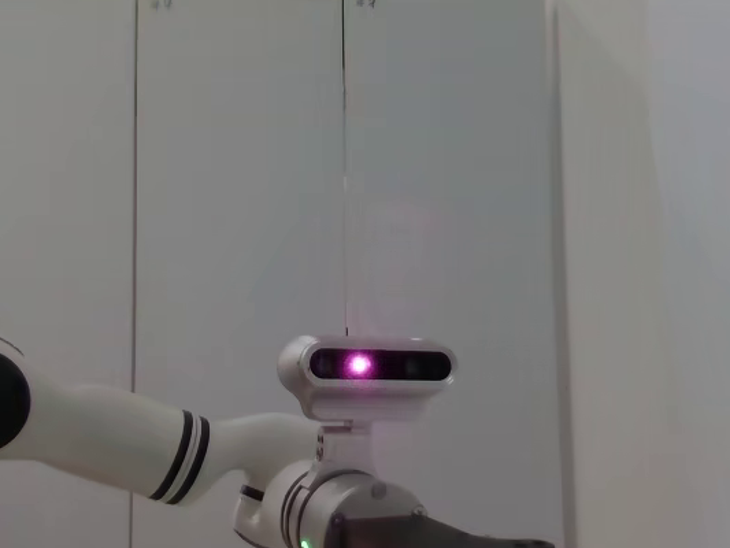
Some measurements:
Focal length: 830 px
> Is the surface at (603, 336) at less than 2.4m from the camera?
Yes.
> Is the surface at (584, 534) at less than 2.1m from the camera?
Yes.
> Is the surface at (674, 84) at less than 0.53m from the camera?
No.
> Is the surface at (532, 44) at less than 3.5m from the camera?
Yes.
